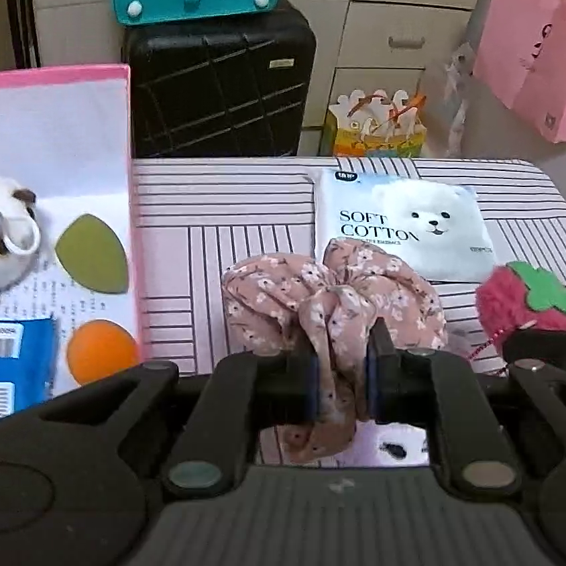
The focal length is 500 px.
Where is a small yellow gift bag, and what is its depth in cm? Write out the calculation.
Position in the image: (376, 128)
Endpoints: (325, 121), (423, 124)
Apparent size = sqrt((423 - 325)**2 + (124 - 121)**2) = 98 px
True size ~ 25.6 cm
Distance from the camera = focal length * true size / apparent size = 500 * 25.6 / 98 = 130.6 cm
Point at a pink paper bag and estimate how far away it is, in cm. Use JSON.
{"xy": [540, 58], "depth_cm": 89.6}
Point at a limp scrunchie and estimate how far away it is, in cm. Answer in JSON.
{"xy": [332, 299], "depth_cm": 14.1}
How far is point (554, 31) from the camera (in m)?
0.854
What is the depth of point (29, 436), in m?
0.060
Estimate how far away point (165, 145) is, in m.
0.932
